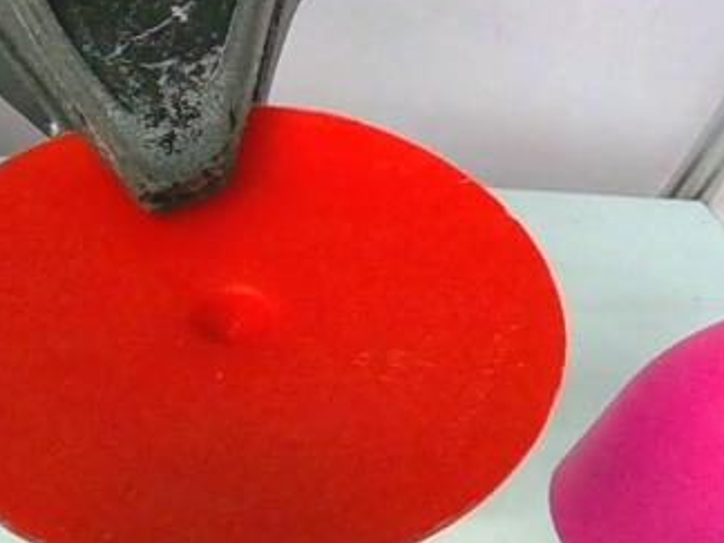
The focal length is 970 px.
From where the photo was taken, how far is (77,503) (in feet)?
0.274

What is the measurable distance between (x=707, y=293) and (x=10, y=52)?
76.3 centimetres

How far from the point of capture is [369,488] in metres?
0.090

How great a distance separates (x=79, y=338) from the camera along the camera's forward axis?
98 millimetres

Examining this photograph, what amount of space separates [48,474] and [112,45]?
67mm

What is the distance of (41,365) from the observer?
94mm

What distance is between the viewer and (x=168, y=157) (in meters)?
0.118

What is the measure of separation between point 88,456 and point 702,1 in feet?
2.799

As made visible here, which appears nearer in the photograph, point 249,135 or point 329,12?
point 249,135

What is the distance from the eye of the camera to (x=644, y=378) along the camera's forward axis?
317 mm

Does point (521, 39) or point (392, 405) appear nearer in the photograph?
point (392, 405)

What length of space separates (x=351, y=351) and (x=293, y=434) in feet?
0.042

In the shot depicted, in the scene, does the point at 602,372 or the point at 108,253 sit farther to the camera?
the point at 602,372

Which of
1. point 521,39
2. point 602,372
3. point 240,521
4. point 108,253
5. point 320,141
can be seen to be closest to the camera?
point 240,521

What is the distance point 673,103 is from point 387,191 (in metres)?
0.855

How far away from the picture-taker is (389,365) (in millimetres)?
101

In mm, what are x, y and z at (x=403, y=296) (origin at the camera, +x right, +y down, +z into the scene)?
(4, 3, 109)

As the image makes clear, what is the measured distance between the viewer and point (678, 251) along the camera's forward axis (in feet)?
2.867

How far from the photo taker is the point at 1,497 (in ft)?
0.270

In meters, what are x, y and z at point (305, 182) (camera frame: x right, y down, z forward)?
(-0.008, -0.011, 0.122)

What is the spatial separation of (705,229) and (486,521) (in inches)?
18.51

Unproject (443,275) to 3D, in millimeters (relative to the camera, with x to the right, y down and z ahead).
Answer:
(9, 1, 111)

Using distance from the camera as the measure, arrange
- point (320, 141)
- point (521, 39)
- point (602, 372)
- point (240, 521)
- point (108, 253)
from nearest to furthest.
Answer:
point (240, 521) → point (108, 253) → point (320, 141) → point (602, 372) → point (521, 39)
